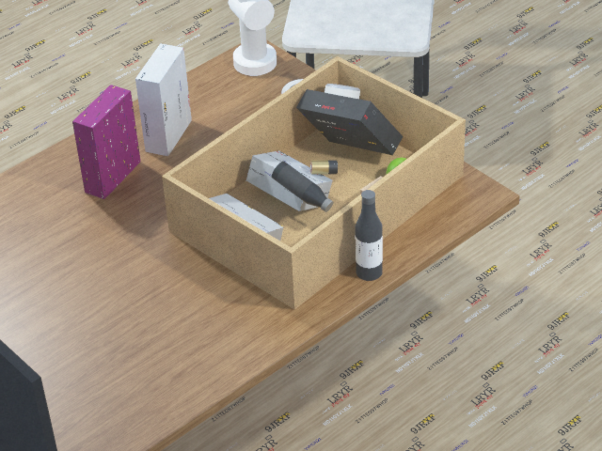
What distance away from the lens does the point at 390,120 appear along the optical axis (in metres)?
3.764

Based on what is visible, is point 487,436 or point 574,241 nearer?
point 487,436

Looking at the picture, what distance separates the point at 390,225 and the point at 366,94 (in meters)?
0.401

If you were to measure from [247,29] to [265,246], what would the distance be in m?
0.844

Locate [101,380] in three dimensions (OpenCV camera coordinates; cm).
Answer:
(-42.3, 32.7, 324.9)

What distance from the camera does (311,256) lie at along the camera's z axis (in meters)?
3.337

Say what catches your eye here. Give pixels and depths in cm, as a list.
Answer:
- bottle (301, 186): 349.0 cm

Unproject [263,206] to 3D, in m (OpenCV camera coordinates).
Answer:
(-0.088, -0.046, 3.642)

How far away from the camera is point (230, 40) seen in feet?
17.677

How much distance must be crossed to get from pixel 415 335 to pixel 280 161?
876mm

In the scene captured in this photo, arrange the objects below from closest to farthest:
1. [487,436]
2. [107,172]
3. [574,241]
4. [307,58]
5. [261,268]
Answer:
[261,268], [107,172], [487,436], [574,241], [307,58]

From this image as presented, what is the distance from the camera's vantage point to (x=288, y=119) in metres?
3.736

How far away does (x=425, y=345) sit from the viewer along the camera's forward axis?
425.9 centimetres

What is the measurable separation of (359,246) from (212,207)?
1.109ft

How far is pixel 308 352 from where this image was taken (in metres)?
4.255

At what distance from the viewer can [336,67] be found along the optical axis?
3.793m

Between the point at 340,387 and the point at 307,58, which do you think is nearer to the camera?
the point at 340,387

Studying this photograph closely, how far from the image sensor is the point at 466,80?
5.163 meters
